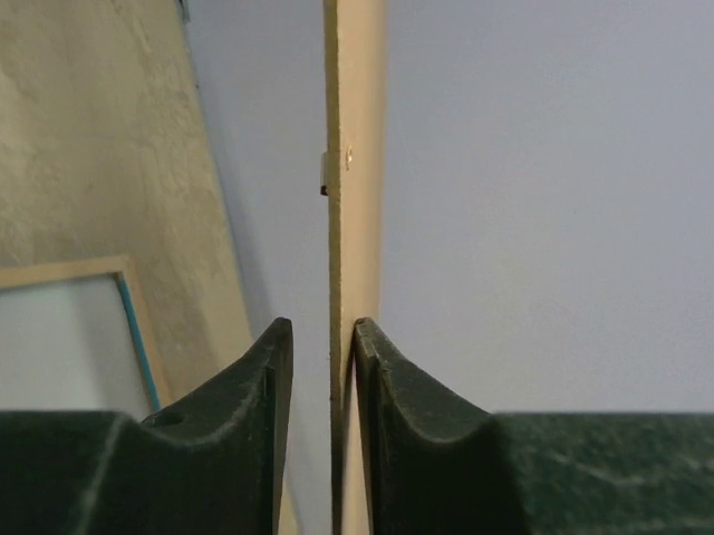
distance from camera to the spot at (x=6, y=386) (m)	0.33
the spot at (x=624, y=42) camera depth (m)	0.47
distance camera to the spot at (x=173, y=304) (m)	0.49
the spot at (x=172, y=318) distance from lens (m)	0.49
